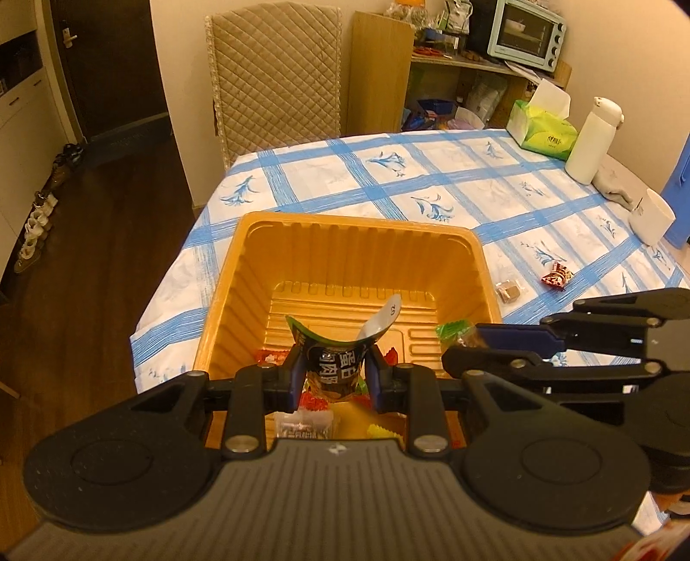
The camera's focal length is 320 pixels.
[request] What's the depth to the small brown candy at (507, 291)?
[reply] It's roughly 12.0 inches from the lens.
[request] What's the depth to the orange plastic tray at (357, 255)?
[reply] It's roughly 11.1 inches from the lens.
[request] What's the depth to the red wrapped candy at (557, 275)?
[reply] It's roughly 12.3 inches from the lens.
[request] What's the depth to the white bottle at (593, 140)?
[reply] It's roughly 16.5 inches from the lens.
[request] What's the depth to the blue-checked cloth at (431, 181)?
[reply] It's roughly 16.7 inches from the lens.
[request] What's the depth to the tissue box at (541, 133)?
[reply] It's roughly 19.6 inches from the lens.
